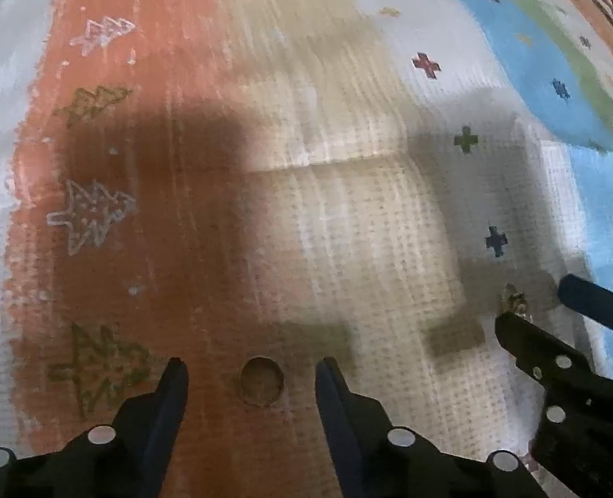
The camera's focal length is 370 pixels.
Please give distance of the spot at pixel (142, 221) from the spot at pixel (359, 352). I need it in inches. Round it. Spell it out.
four inches
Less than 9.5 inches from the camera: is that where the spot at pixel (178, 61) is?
yep
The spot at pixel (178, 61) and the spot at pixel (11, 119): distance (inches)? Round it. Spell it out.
four inches
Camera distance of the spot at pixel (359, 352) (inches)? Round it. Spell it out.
six inches
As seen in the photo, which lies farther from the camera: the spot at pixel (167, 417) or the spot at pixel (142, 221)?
the spot at pixel (142, 221)
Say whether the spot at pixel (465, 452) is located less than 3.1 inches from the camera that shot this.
nope
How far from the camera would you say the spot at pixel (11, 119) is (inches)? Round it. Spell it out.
five inches
